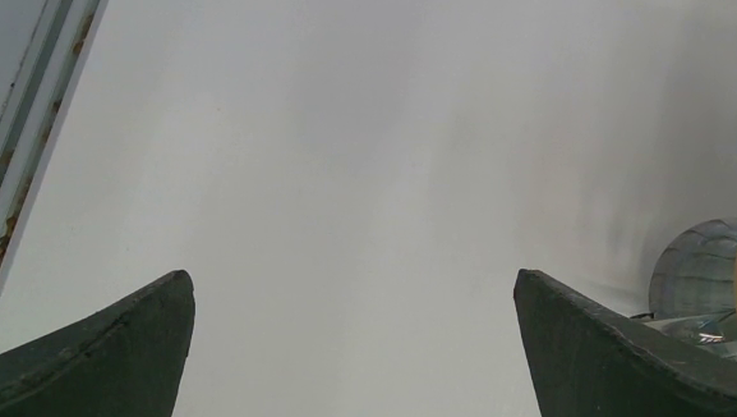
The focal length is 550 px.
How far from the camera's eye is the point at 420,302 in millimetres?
350

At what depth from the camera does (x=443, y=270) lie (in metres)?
0.354

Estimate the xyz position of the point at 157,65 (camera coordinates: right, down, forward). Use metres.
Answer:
(-0.143, -0.097, 0.371)

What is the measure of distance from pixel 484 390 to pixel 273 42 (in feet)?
0.879

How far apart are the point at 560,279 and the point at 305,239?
166 mm

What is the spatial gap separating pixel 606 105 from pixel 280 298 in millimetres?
255

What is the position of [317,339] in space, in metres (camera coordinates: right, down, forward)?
(-0.032, 0.083, 0.344)

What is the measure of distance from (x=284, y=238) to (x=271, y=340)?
65 mm

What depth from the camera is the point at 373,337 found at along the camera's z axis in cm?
34.5

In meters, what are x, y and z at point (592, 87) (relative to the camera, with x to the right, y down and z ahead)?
(0.153, -0.083, 0.379)

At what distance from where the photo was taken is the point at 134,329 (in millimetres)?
109

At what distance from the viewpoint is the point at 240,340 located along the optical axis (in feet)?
1.123

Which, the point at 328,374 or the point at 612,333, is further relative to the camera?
the point at 328,374

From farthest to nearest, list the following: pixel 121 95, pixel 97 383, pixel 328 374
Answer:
pixel 121 95 → pixel 328 374 → pixel 97 383

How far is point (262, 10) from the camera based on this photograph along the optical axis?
0.380 m

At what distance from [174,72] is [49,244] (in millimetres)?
139

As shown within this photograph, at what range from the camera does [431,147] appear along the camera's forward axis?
0.368 metres

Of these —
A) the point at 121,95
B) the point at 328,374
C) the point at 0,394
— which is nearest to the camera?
the point at 0,394

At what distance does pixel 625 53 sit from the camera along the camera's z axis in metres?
0.384

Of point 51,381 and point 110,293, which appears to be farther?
point 110,293

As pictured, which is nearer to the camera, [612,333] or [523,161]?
[612,333]

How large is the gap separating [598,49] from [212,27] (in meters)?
0.268

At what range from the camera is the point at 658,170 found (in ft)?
1.214
